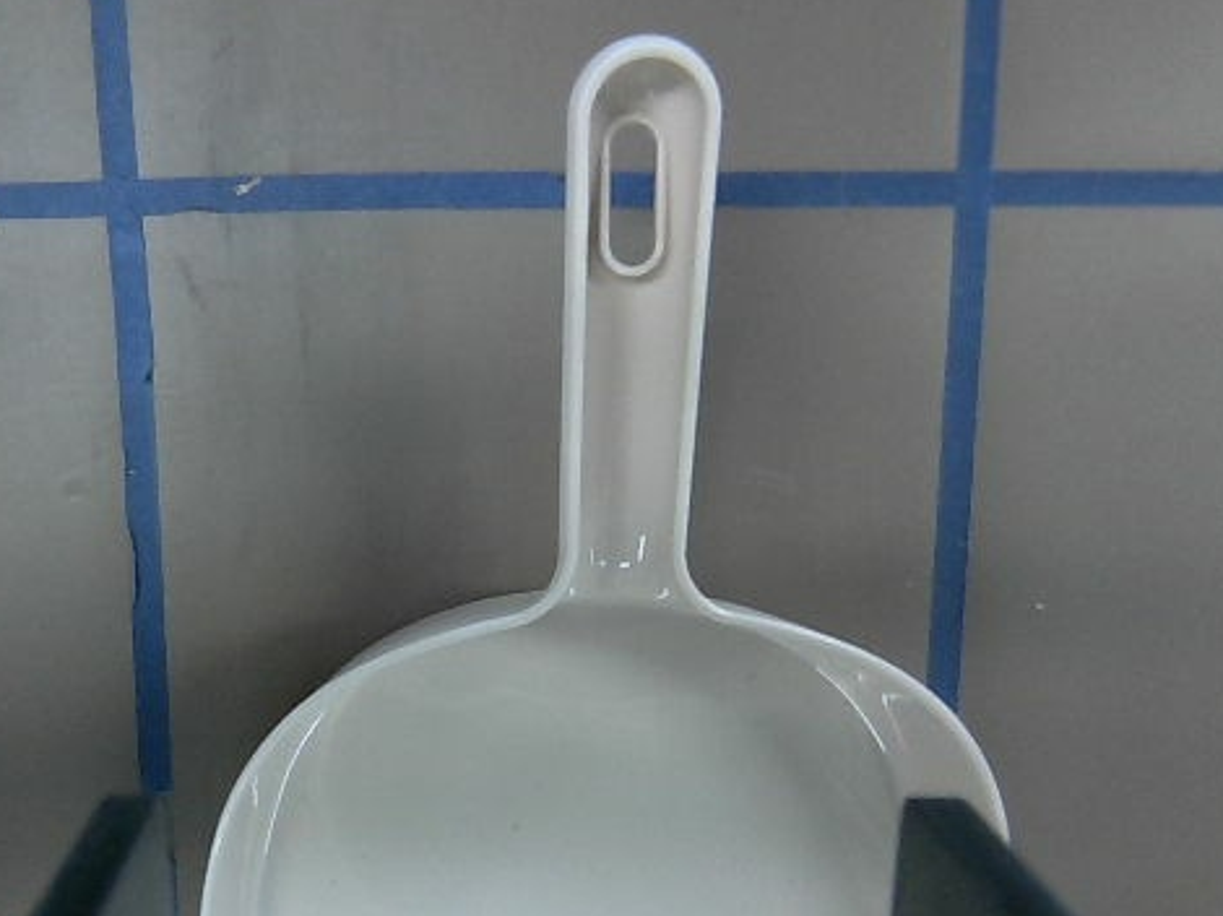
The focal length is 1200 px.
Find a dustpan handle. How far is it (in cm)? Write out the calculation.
Position in the image: (636, 297)
Edge pixels: (626, 596), (647, 37)
Size in pixels = √((647 - 626)² + (596 - 37)²) = 559 px
Physical size ≈ 15.5 cm
Distance from the camera = focal length · physical size / size in pixels = 1200 · 15.5 / 559 = 33.3 cm
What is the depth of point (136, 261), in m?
0.344
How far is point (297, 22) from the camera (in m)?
0.334
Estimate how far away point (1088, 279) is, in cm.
33.2
